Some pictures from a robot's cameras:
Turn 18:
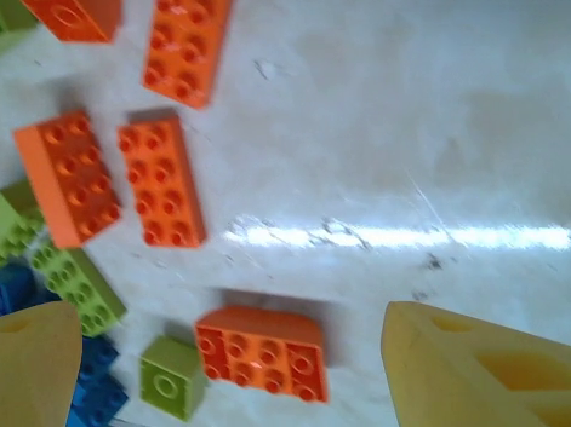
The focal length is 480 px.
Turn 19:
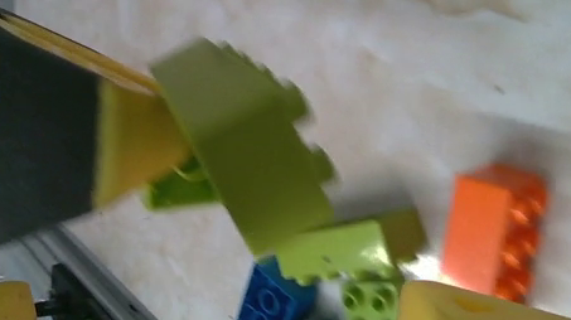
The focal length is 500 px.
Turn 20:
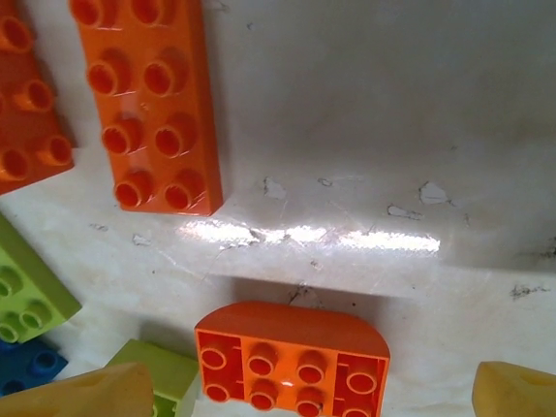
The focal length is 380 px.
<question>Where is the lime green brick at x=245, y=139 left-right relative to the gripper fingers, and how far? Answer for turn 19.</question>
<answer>0.2 inches to the right.</answer>
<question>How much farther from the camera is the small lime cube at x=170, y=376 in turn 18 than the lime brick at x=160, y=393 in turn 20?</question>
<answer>4.4 inches.</answer>
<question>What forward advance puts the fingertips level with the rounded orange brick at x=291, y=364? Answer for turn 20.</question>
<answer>0.9 inches.</answer>
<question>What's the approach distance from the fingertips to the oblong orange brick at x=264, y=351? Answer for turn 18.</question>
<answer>3.2 inches.</answer>
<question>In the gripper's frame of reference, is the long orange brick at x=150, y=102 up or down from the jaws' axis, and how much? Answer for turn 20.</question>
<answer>2.4 inches up.</answer>
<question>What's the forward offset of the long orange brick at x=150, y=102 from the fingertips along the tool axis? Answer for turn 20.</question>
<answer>1.6 inches.</answer>
